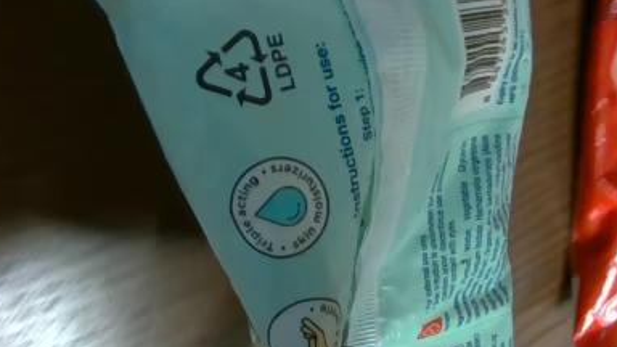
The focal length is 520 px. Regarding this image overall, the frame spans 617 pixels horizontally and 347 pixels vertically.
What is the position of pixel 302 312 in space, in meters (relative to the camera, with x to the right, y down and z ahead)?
(-0.001, 0.022, 0.080)

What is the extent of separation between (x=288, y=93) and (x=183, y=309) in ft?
0.20

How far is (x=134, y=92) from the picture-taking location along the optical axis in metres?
0.10

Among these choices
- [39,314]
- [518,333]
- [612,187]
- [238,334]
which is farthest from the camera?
[518,333]

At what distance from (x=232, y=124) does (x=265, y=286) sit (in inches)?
1.01

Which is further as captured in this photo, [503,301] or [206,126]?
[503,301]

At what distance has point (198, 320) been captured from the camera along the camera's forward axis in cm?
12.0

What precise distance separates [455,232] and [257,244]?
0.06 metres

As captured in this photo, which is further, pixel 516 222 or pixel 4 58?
pixel 516 222

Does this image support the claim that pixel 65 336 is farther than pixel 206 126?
Yes

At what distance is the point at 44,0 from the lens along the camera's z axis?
8.8 centimetres

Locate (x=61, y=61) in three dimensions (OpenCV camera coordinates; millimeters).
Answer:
(-43, -19, 92)

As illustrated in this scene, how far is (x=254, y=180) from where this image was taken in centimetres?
8.1

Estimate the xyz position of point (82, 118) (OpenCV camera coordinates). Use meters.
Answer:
(-0.041, -0.010, 0.096)

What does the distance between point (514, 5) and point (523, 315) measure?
0.11 metres

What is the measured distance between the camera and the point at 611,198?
153 mm

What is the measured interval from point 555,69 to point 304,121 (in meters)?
0.09

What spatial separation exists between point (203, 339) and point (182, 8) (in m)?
0.08

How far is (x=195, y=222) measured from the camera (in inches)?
4.43

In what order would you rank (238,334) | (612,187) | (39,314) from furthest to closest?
(612,187), (238,334), (39,314)

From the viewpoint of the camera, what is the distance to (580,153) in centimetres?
15.4

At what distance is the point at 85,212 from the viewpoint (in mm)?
102

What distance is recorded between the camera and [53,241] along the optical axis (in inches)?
3.96
